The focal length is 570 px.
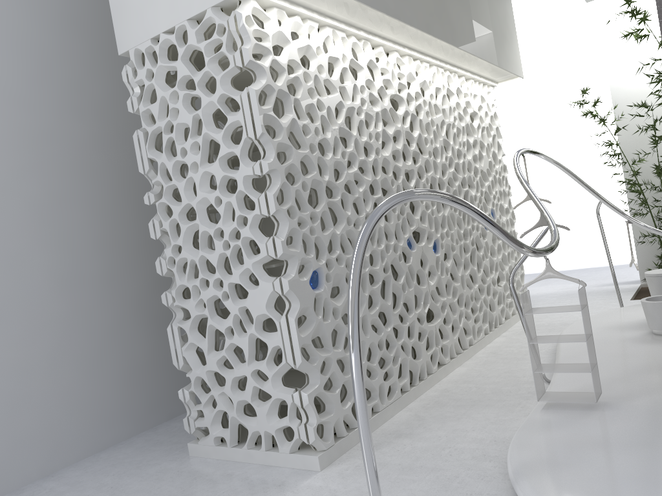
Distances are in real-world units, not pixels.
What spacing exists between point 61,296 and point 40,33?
2279 millimetres

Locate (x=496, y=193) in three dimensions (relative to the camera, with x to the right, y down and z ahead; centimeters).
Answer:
(211, -70, 733)

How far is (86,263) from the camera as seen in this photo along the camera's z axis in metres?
5.02

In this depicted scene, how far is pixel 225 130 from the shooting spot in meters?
3.83

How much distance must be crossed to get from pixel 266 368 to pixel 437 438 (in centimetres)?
127

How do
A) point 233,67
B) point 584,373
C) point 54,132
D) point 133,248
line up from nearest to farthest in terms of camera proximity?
1. point 233,67
2. point 584,373
3. point 54,132
4. point 133,248

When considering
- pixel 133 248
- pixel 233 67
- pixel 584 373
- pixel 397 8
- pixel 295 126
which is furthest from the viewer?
pixel 133 248

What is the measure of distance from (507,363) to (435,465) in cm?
225

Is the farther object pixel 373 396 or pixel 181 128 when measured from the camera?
pixel 373 396

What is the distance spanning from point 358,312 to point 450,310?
3.19 meters

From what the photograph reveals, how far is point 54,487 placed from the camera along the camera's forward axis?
4.24 m

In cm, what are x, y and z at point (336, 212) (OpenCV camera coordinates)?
(4, -26, 431)

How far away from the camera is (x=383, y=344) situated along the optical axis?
15.0 feet

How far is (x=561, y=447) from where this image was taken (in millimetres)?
3114

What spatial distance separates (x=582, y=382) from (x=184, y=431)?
3.31 meters

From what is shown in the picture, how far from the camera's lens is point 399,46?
538 centimetres

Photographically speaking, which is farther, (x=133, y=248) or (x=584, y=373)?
(x=133, y=248)

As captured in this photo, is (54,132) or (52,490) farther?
(54,132)

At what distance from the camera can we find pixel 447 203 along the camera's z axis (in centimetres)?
292

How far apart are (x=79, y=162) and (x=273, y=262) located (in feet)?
6.94

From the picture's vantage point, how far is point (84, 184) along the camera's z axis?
510 cm

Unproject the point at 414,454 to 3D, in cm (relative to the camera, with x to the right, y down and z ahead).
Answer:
(54, 134, 372)

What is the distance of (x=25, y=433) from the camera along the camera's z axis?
4.42 m
